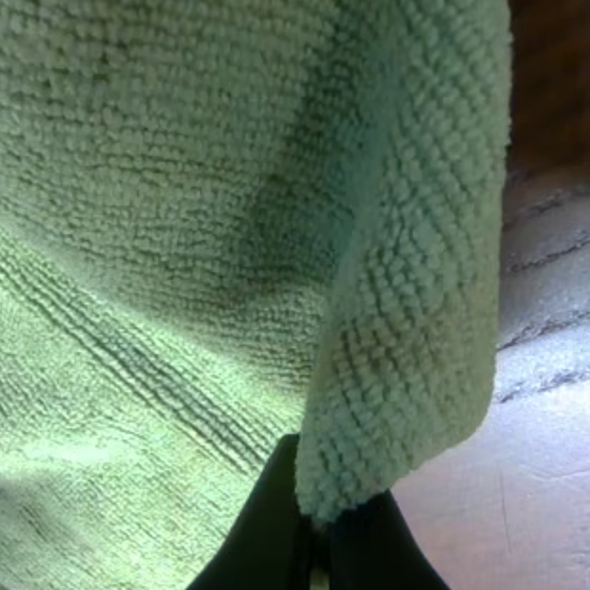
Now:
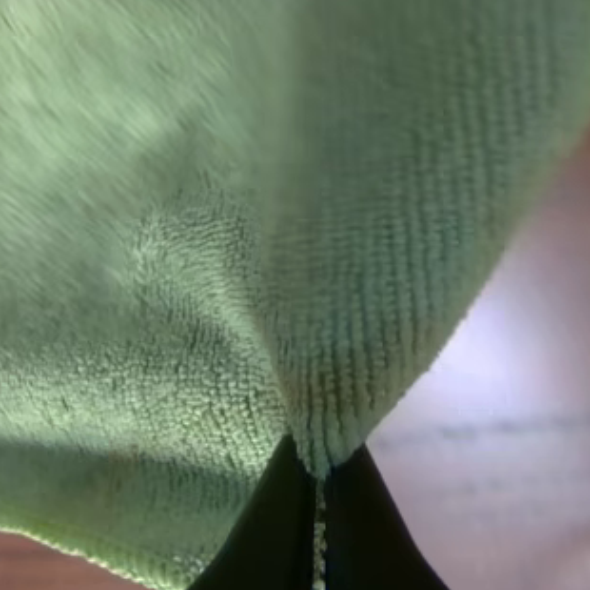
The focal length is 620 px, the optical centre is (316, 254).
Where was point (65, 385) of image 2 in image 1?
out of view
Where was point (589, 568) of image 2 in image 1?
out of view
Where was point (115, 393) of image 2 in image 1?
out of view
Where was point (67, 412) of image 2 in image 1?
out of view
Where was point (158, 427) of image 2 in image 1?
out of view
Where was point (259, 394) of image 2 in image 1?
out of view
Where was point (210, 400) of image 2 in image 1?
out of view
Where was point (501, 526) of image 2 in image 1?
out of view
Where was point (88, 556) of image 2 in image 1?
out of view
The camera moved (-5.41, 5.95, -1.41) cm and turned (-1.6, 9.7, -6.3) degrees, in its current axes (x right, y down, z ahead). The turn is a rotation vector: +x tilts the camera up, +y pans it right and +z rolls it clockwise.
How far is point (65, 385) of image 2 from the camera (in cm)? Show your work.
Same point in image 1: out of view, so can't triangulate
Estimated depth ≈ 17.6 cm
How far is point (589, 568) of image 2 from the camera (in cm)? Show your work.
Same point in image 1: out of view, so can't triangulate
Estimated depth ≈ 17.6 cm
